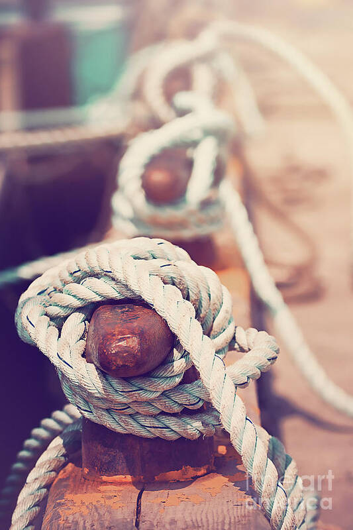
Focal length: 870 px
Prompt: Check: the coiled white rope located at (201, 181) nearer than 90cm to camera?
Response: no

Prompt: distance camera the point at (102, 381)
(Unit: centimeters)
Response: 111.1

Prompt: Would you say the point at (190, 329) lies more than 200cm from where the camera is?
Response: no

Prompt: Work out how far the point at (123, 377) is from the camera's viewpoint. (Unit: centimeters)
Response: 111.3

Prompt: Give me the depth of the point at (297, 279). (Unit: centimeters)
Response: 220.4

